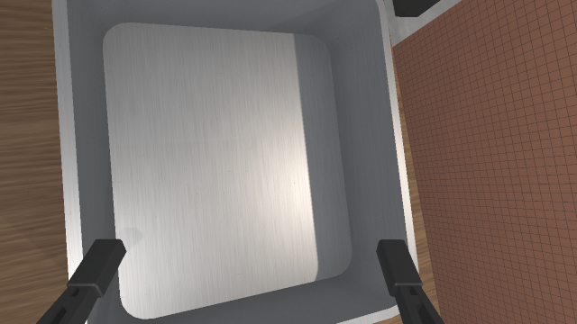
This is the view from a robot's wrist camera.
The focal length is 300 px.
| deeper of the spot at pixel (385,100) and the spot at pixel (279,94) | The spot at pixel (279,94). |
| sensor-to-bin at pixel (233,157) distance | 253 mm. |
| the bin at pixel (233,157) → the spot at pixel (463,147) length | 562 mm. |
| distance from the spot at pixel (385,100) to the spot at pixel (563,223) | 477 mm. |
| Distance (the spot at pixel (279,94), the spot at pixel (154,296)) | 190 mm. |
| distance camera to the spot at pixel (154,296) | 225 mm. |
